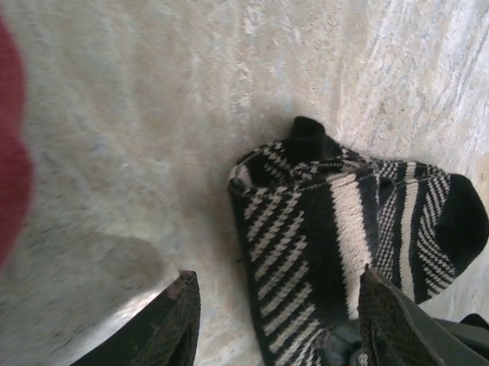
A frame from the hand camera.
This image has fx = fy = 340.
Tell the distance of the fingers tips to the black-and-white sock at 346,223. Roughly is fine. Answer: 3 centimetres.
